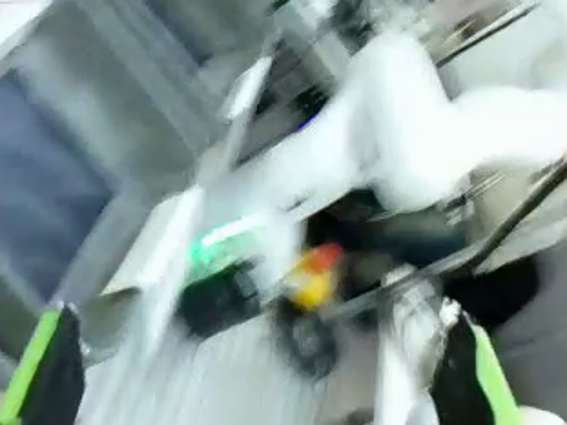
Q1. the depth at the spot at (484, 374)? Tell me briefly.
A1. The estimated depth of the spot at (484, 374) from the camera is 11.7 cm.

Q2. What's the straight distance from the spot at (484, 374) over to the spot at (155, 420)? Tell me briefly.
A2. Going straight from the spot at (484, 374) to the spot at (155, 420) covers 54.0 cm.

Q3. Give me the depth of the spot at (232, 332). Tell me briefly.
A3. The z-distance from the camera to the spot at (232, 332) is 78.8 cm.

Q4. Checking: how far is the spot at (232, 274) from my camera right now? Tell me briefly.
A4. Seen from the camera, the spot at (232, 274) lies at a depth of 72.9 cm.

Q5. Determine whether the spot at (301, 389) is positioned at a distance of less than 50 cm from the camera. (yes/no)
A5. no

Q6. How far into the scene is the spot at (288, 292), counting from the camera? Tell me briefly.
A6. The estimated depth of the spot at (288, 292) from the camera is 88.9 cm.

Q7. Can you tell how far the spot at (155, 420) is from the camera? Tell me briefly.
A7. From where the picture was taken, the spot at (155, 420) is about 60.4 cm away.

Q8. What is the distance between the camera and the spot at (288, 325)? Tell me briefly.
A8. From the viewpoint of this photo, the spot at (288, 325) is 88.7 cm away.

